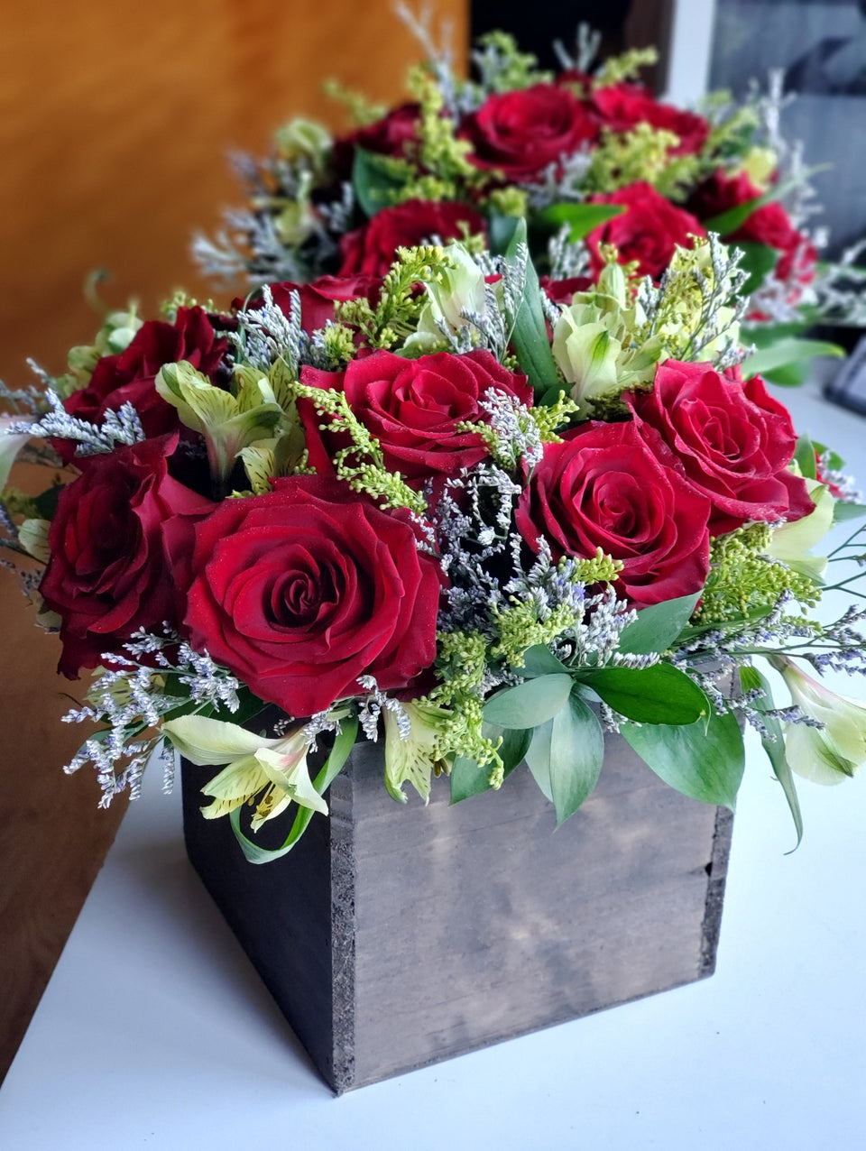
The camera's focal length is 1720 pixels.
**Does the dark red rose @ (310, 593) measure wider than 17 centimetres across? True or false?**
false

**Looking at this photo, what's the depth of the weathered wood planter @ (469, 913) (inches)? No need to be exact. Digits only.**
24

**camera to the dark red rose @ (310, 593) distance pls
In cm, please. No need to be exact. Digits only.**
53

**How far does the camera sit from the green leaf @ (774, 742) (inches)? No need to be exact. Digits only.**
24

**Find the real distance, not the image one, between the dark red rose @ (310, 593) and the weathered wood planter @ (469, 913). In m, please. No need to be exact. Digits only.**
0.16

